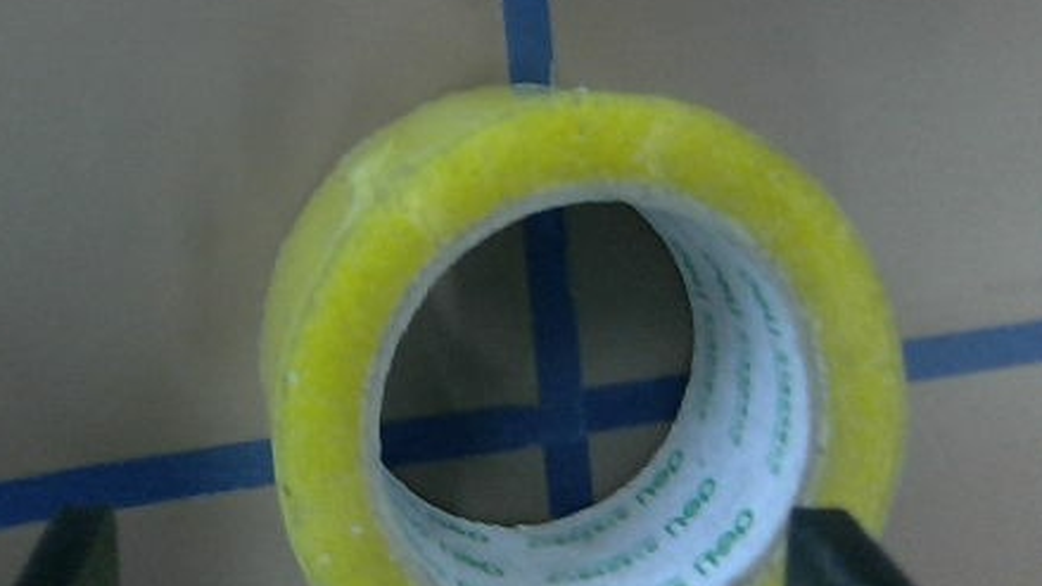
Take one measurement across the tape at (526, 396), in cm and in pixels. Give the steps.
Real size ≈ 11.2 cm
Opposite edges: (269, 396), (903, 396)
Size in the image = 903 - 269 = 634 px
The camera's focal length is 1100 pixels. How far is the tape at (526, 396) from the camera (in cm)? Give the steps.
Depth = focal length × real size / size in the image = 1100 × 11.2 / 634 = 19.4 cm
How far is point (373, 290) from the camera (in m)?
0.182
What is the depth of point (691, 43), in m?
0.236
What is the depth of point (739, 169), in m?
0.188
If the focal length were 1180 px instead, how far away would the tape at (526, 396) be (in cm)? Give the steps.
Depth = focal length × real size / size in the image = 1180 × 11.2 / 634 = 20.8 cm
